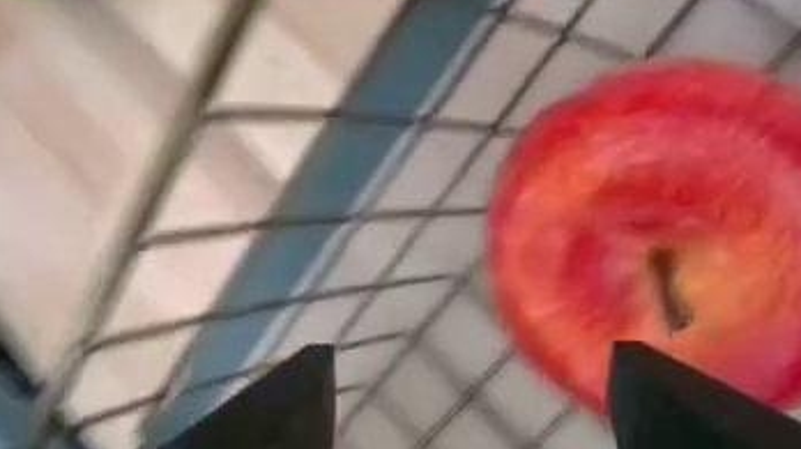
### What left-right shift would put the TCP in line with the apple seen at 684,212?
4.0 centimetres right

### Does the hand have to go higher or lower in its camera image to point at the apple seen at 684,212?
Up

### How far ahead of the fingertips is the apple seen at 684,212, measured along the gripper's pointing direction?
2.8 centimetres

